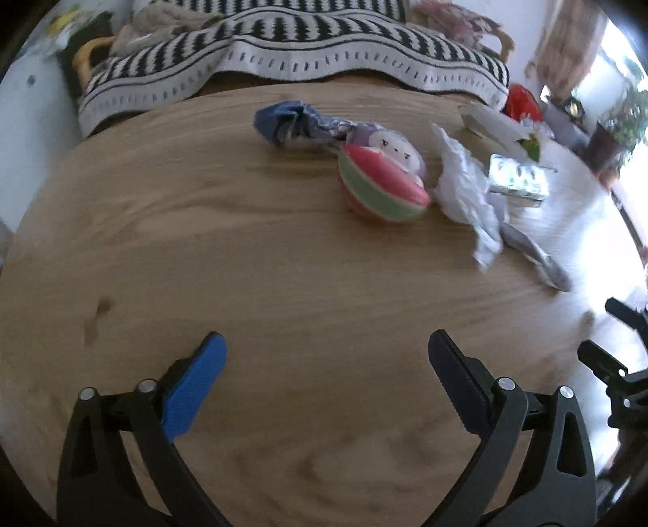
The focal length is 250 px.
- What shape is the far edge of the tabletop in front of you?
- Curved, like a rounded arc
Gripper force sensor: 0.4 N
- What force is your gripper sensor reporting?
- The gripper force sensor is reporting 0.4 N.
- Quick one: depth of the desk at column 203, row 243, in mm? Format: JSON
- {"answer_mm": 143}
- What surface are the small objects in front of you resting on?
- They are resting on a wooden tabletop with visible grain.
- How far is the small purple-white face toy at column 389, row 146 from point column 300, row 169, in mm? Format: JSON
- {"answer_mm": 70}
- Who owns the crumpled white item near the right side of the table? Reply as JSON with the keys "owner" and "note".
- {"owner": null, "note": "The photo can't show who owns it, so I can't tell."}
- What is the direct line distance between point column 519, row 304 and the spot at column 535, row 256, in mm? Format: JSON
- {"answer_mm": 43}
